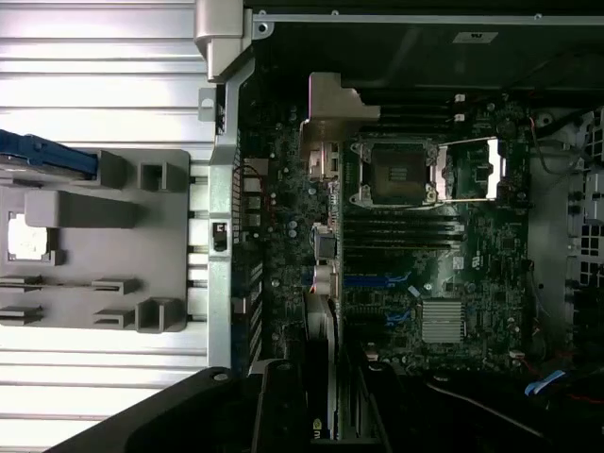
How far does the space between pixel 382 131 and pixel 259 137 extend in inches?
5.22

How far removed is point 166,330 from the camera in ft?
1.374

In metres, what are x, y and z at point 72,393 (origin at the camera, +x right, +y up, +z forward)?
(-0.268, -0.190, 0.430)

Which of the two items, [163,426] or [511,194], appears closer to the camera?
[163,426]

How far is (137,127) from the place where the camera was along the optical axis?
42.5cm

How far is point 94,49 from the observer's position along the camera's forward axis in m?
0.426

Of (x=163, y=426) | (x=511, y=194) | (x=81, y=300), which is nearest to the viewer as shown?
(x=163, y=426)

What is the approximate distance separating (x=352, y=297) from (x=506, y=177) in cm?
21.0

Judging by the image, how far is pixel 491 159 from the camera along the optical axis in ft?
1.153

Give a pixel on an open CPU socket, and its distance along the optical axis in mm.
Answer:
(396,175), 397 mm

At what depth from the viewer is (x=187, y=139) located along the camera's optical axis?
42.3 cm

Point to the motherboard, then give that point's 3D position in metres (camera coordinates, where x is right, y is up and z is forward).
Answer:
(472,255), at (0.185, -0.026, 0.399)

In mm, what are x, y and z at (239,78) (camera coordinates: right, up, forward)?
(-45, 111, 268)

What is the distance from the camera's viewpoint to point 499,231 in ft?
1.305

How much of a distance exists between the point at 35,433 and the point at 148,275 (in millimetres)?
235

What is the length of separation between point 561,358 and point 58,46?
665mm

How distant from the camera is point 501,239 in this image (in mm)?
398

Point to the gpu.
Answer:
(322, 247)

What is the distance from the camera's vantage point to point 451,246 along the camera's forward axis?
39.7 centimetres

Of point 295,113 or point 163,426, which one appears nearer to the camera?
point 163,426
